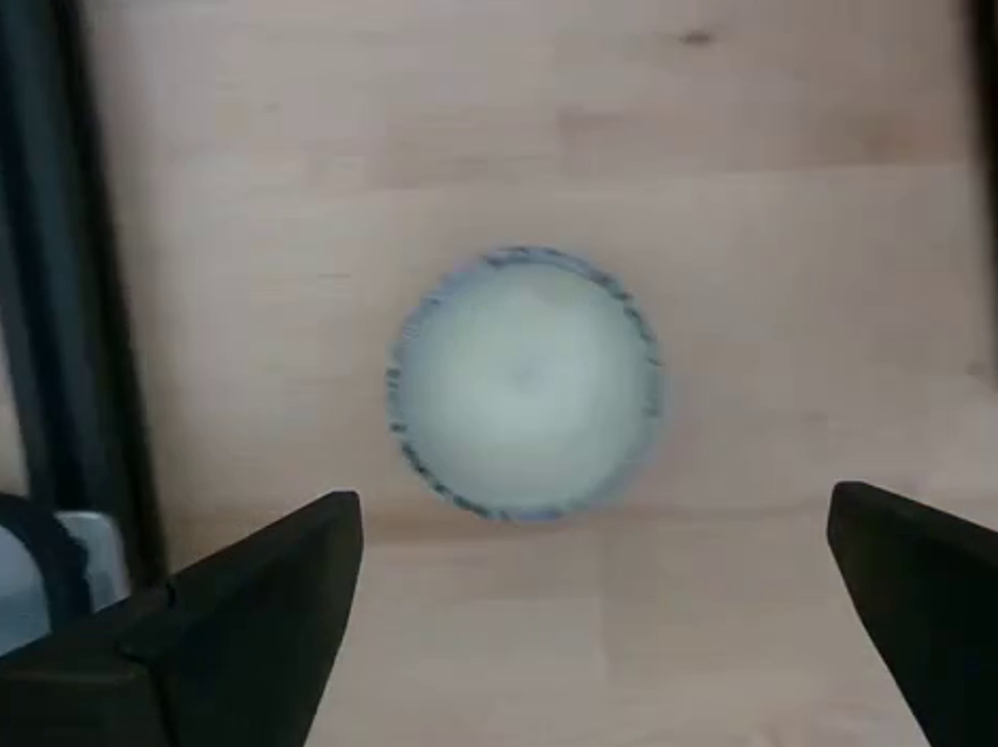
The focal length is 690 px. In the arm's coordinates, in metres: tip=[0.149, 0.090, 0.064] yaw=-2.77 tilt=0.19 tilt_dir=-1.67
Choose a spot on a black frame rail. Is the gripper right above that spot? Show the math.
Black frame rail: at (13, 35)
Spot straight below the gripper: (540, 407)
Error right in the picture ≈ -0.120 m
Error up in the picture ≈ 0.091 m
Picture right, in the arm's axes = (cos(yaw), sin(yaw)) = (cos(-2.77), sin(-2.77)) = (-0.932, -0.363)
Picture up, in the arm's axes = (-sin(yaw), cos(yaw)) = (0.363, -0.932)
Move = error right × picture right + error up × picture up = -0.120 × (-0.932, -0.363) + 0.091 × (0.363, -0.932) = (0.145, -0.041) m
Target = tip + move = (0.149, 0.090) + (0.145, -0.041) = (0.294, 0.049) m
Length of the move = √(0.145² + (-0.041)²) = 0.151 m
Lined up (within 0.02 m)? 0.151 ≥ 0.02, so no
